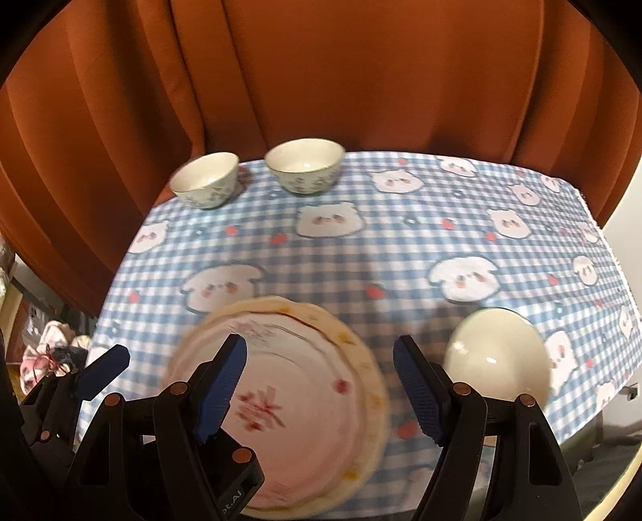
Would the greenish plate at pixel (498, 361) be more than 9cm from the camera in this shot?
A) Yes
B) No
A) Yes
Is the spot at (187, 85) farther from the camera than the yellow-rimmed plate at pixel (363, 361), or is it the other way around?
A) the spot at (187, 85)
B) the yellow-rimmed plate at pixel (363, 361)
A) the spot at (187, 85)
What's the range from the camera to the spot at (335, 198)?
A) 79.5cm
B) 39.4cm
B) 39.4cm
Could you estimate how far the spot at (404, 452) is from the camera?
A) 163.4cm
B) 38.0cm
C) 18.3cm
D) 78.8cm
C) 18.3cm
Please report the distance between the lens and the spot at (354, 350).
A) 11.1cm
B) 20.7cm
B) 20.7cm
